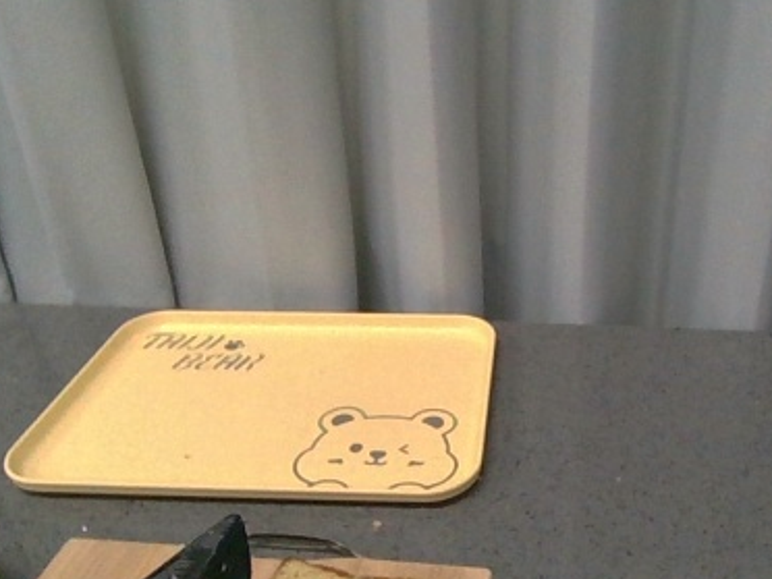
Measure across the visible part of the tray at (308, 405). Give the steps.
Actual span ≈ 31.6 cm
Opposite edges: (54, 400), (485, 410)
Span in the image = sqrt((485 - 54)^2 + (410 - 400)^2) = 431 px
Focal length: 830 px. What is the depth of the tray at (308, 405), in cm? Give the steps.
Distance from the camera = focal length * actual span / span in the image = 830 * 31.6 / 431 = 60.9 cm
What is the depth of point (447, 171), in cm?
65.9
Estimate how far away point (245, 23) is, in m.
0.592
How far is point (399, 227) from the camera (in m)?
0.697
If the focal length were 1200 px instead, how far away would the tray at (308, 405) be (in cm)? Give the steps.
Distance from the camera = focal length * actual span / span in the image = 1200 * 31.6 / 431 = 88.0 cm
